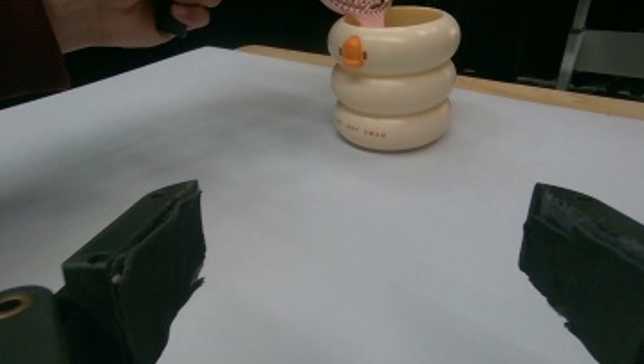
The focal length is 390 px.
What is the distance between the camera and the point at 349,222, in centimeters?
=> About 25.7 cm
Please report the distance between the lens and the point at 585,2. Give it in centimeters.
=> About 133.8 cm
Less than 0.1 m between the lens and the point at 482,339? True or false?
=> False
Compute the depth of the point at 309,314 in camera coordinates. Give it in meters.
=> About 0.200 m
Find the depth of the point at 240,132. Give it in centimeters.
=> About 38.2 cm
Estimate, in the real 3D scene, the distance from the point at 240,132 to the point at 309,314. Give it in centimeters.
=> About 22.8 cm
